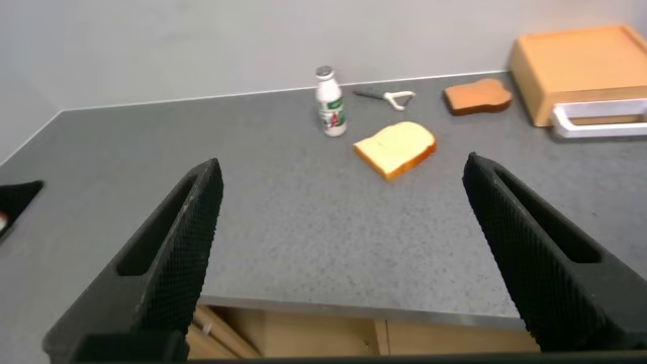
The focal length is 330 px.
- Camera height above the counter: 45 centimeters
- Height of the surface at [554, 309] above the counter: 36 centimeters
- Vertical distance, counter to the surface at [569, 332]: 36 centimeters
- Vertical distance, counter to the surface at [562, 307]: 36 centimeters
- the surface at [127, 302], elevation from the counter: 39 centimeters
